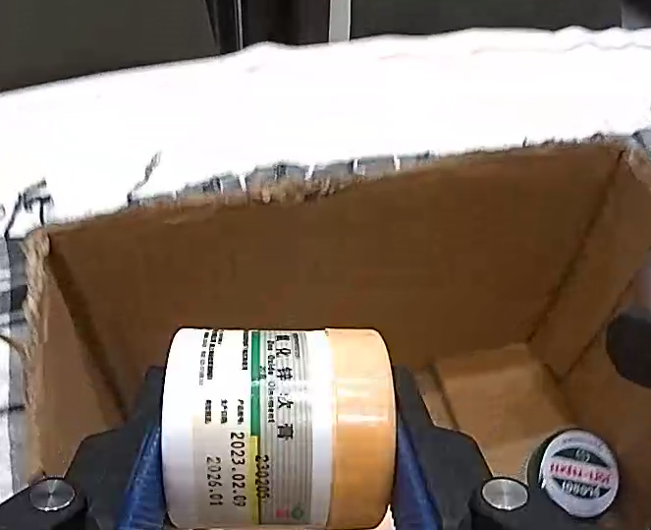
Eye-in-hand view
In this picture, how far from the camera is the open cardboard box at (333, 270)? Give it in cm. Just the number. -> 23
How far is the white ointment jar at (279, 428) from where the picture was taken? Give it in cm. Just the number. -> 9
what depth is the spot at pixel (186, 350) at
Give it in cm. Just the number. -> 10
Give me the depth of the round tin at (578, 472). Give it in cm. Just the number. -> 26
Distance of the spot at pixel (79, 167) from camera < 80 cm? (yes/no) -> Yes.
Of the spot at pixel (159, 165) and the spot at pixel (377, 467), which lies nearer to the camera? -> spot at pixel (377, 467)
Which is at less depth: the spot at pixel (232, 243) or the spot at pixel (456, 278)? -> spot at pixel (232, 243)
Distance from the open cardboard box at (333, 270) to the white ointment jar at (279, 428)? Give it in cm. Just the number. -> 14
